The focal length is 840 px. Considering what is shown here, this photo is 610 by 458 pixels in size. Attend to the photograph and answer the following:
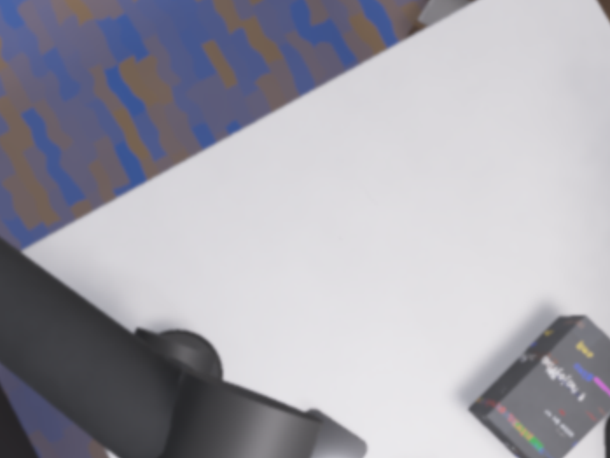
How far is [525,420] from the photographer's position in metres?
0.78

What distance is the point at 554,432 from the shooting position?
2.543ft

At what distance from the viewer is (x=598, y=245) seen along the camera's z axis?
86.4 cm

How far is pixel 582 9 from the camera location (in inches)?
35.11

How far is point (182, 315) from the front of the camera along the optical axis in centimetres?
82.6

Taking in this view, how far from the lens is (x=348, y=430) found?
2.681 feet

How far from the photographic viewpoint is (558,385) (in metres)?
0.78

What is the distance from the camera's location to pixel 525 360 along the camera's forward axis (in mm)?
817

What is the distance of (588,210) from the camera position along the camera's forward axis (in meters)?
0.87
